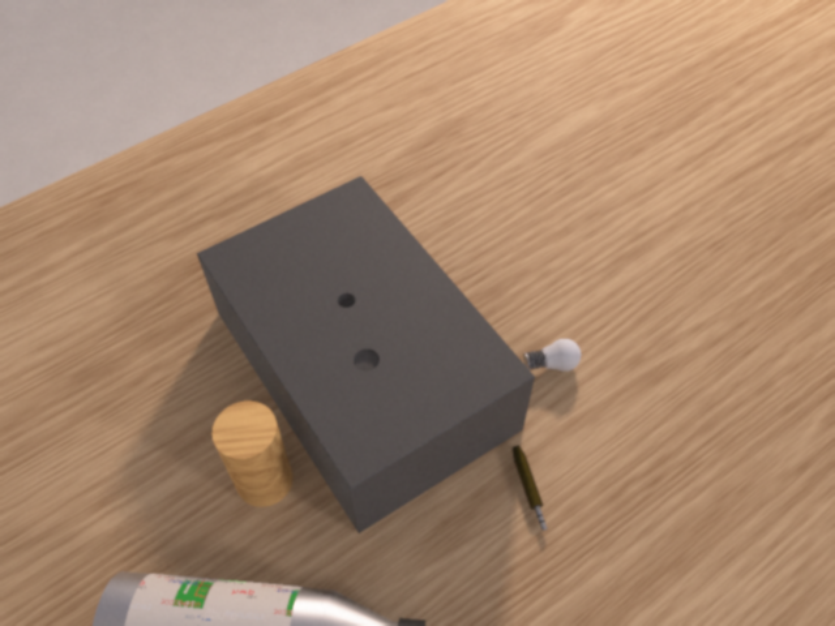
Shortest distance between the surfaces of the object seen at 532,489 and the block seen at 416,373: 0.7 cm
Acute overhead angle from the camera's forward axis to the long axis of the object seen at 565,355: 79°
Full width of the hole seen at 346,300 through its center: 1.0 cm
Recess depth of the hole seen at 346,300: 0.6 cm
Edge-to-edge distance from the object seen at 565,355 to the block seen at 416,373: 2.4 cm
